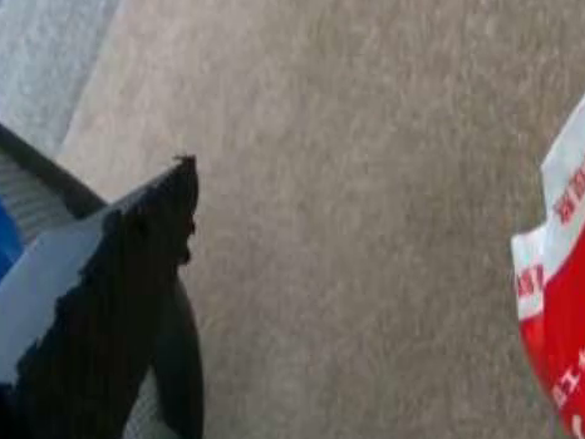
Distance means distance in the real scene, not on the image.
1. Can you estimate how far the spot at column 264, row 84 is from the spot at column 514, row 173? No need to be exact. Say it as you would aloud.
one hundred ninety millimetres
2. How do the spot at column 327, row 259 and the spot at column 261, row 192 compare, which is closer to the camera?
the spot at column 327, row 259
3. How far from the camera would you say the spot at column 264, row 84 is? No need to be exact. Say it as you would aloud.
three hundred ninety-nine millimetres
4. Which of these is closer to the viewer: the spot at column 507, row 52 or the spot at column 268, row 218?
the spot at column 507, row 52
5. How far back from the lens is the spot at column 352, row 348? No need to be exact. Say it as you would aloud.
two hundred eighty-four millimetres
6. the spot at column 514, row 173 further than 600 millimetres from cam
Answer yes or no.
no
